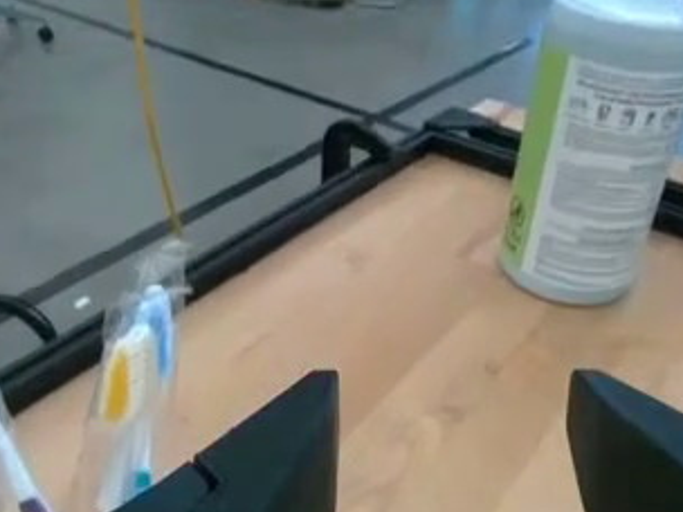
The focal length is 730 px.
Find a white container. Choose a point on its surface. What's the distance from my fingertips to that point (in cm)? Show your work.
Where the fingertips would meet: pixel (450, 395), depth ≈ 11.0 cm
White container: pixel (630, 34), depth ≈ 43.7 cm
Forward = object depth − fingertip depth = 43.7 − 11.0 = 32.7 cm
Right of the fingertips ≈ 13.9 cm
Down from the fingertips ≈ -16.0 cm
Straight-line distance = √(forward² + right² + down²) = √(32.7² + 13.9² + (-16.0)²) = 39.0 cm
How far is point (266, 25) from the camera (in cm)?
377.1
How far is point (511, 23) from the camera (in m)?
4.127
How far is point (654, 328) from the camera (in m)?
0.529
